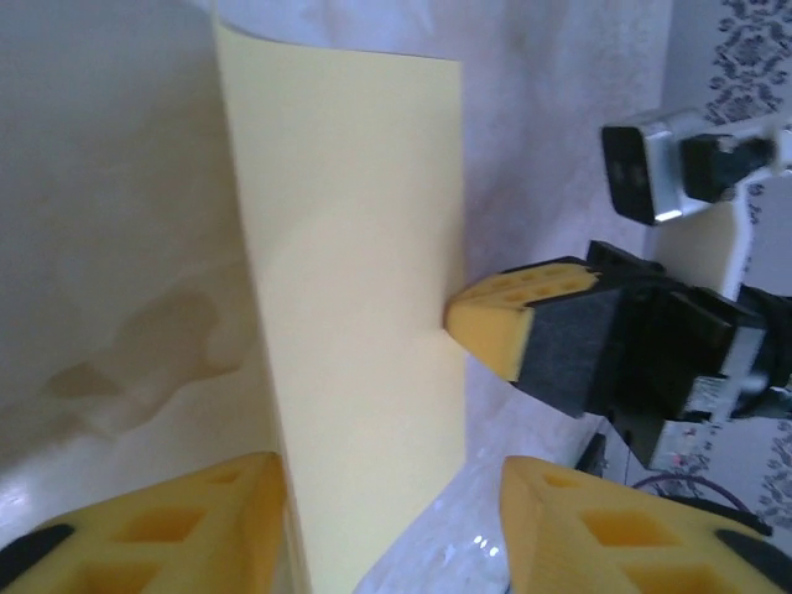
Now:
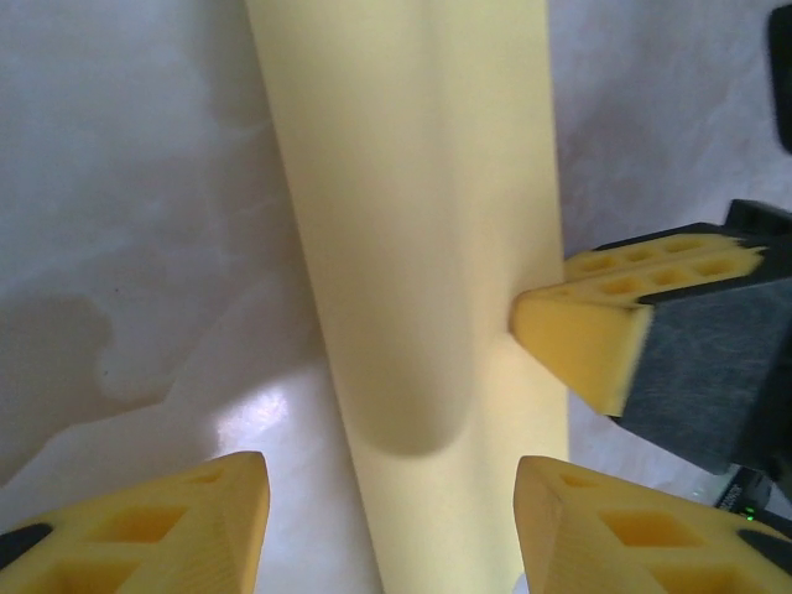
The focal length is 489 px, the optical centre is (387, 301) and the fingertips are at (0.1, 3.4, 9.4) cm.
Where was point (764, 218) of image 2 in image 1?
[607, 253]
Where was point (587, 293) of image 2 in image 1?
[496, 301]
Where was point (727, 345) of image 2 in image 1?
[576, 333]
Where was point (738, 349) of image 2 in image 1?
[583, 335]
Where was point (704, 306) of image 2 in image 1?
[563, 308]
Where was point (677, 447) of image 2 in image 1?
[551, 400]
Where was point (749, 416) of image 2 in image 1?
[592, 378]
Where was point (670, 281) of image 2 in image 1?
[545, 293]
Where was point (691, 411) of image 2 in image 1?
[558, 376]
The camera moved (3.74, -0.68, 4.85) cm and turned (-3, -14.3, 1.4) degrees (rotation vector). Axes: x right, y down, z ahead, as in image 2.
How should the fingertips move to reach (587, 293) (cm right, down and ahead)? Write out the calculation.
Same point in image 1: (496, 301)
Lens distortion: small
Corrected for the turn = (496, 301) rotated by (3, 14.3, -1.4) degrees = (635, 270)
Parallax in x = 635 - 587 = 48 px
Pixels from centre = 635 - 387 = 248 px
Depth = (focal length * move right - pixels from centre * move ahead) / parallax = (489 * 3.74 - 248 * 4.85) / 48 = (1828.86 - 1202.8) / 48 = 626.06 / 48 = 13.0 cm
Right of the camera = (x - centre x) * depth / focal length = (587 - 387) * 13.0 / 489 = 5.3 cm
Down from the camera = (y - centre y) * depth / focal length = (293 - 301) * 13.0 / 489 = -0.2 cm
Offset = (right, down, depth) - fingertips = (5.3, -0.2, 13.0) - (0.1, 3.4, 9.4) = (5.2, -3.6, 3.6) cm
Would closing now pinch that exact spot? no
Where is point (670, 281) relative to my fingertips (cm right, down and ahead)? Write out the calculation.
Same point in image 1: (545, 293)
Lens distortion: small
Corrected for the turn = (545, 293) rotated by (3, 14.3, -1.4) degrees = (695, 259)
Parallax in x = 695 - 670 = 25 px
Pixels from centre = 695 - 387 = 308 px
Depth = (focal length * move right - pixels from centre * move ahead) / parallax = (489 * 3.74 - 308 * 4.85) / 25 = (1828.86 - 1493.8) / 25 = 335.06 / 25 = 13.4 cm
Right of the camera = (x - centre x) * depth / focal length = (670 - 387) * 13.4 / 489 = 7.8 cm
Down from the camera = (y - centre y) * depth / focal length = (281 - 301) * 13.4 / 489 = -0.5 cm
Offset = (right, down, depth) - fingertips = (7.8, -0.5, 13.4) - (0.1, 3.4, 9.4) = (7.7, -3.9, 4.0) cm
Would closing now pinch that exact spot? no
